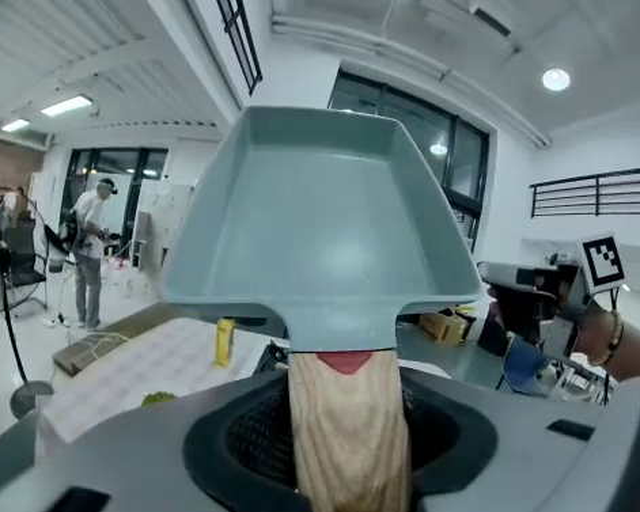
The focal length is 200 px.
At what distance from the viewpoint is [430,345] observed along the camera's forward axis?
2892mm

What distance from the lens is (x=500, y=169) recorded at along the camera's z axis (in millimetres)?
3604

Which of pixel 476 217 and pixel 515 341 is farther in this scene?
pixel 476 217

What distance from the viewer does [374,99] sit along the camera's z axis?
3699 millimetres

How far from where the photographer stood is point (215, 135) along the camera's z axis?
310.6cm

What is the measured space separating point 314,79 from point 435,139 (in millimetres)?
2807

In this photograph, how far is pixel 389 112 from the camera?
3737 mm

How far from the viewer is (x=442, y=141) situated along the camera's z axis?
12.695ft

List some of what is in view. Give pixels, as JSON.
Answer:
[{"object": "pan", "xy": [325, 231]}, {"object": "wooden handle", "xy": [348, 467]}]

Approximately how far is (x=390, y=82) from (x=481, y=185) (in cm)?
310.9

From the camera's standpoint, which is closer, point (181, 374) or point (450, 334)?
point (181, 374)

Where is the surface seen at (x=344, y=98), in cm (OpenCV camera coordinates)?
(44.2, -324.1, 366.0)

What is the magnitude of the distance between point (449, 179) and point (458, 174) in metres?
0.41

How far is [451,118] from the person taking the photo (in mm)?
3810

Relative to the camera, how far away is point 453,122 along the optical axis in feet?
12.46

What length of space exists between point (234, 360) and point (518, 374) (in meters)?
2.24

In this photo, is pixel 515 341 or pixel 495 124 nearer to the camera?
pixel 515 341

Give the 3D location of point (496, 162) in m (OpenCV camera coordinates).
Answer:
(3.998, -2.257, 3.580)
